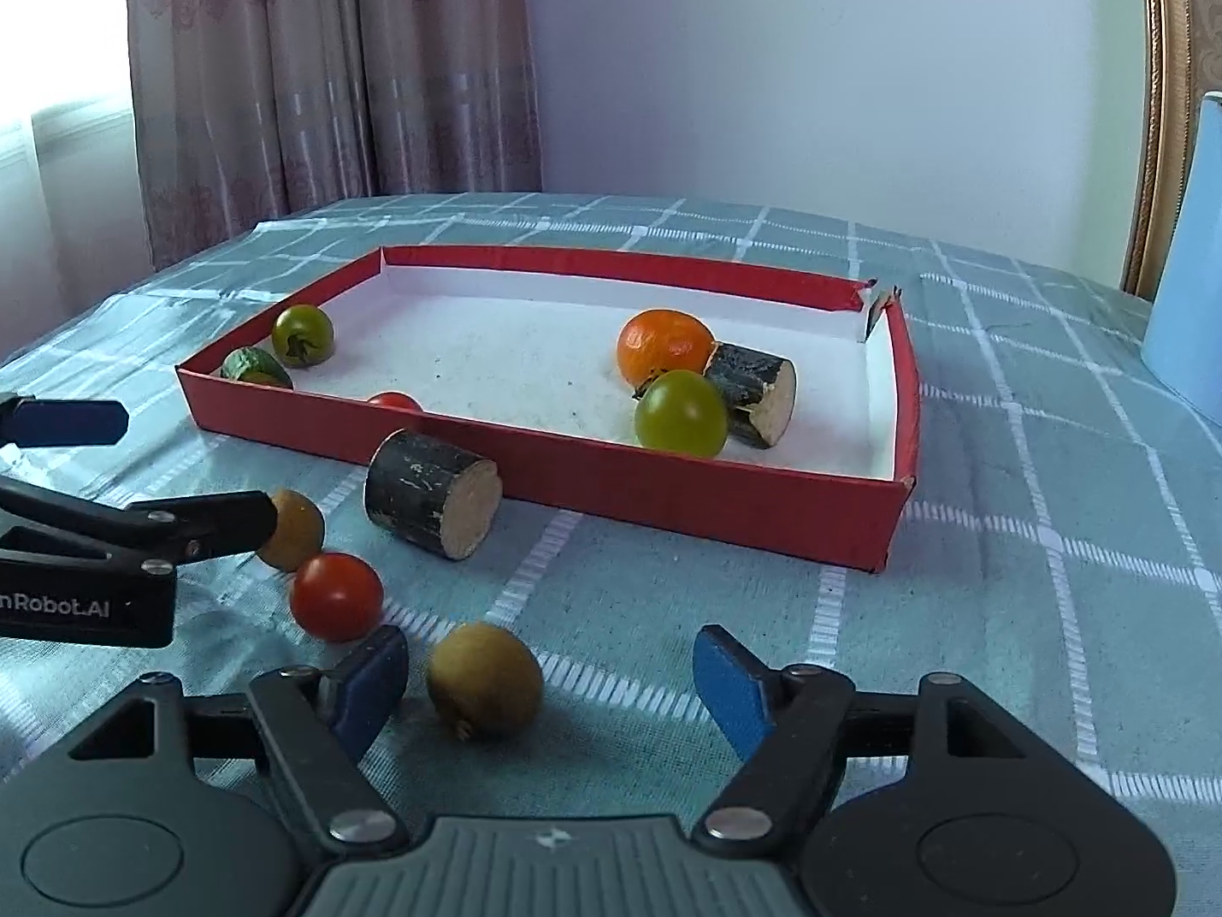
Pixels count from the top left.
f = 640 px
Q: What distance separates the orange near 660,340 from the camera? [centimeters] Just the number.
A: 26.6
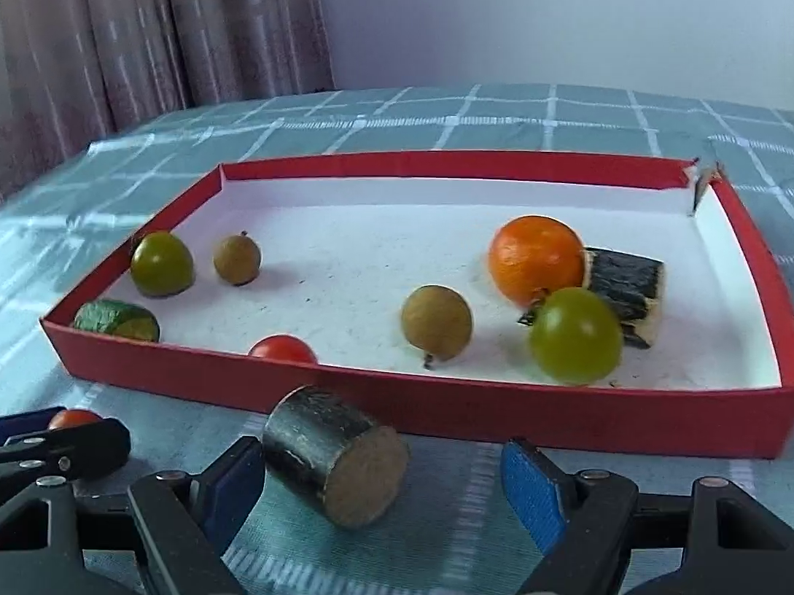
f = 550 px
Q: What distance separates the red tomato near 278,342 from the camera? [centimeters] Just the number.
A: 20.3
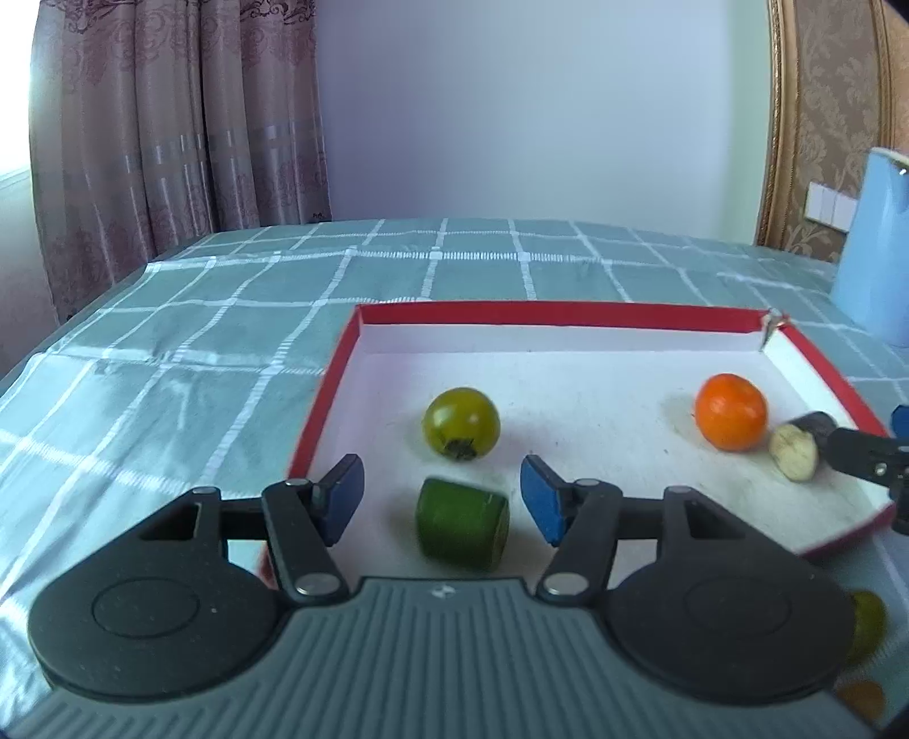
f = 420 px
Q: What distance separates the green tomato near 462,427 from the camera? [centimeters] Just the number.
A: 18.2
